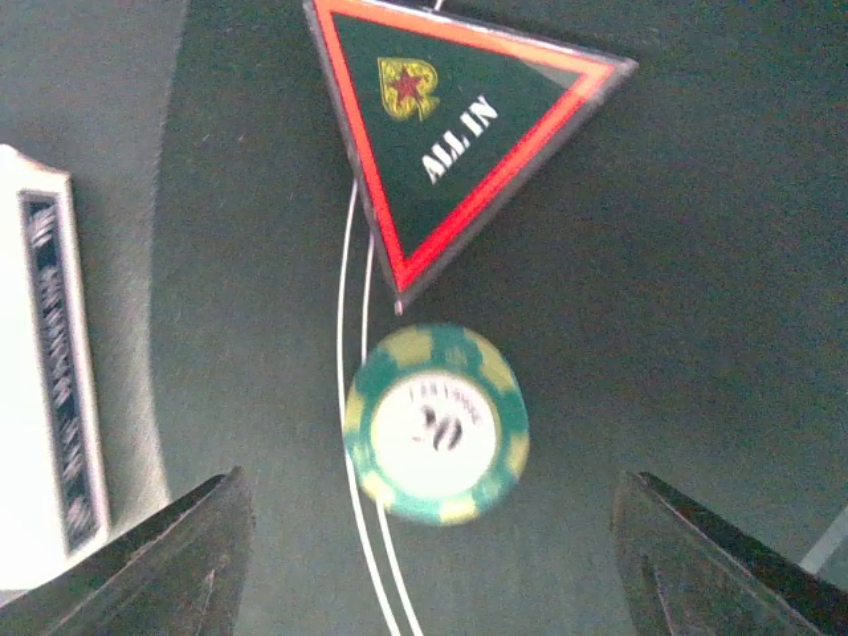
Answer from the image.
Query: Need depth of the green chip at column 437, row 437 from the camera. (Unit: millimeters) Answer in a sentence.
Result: The green chip at column 437, row 437 appears at a camera distance of 110 mm.
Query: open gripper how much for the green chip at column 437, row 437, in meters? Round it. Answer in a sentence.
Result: In reality, the green chip at column 437, row 437 is 0.04 m wide.
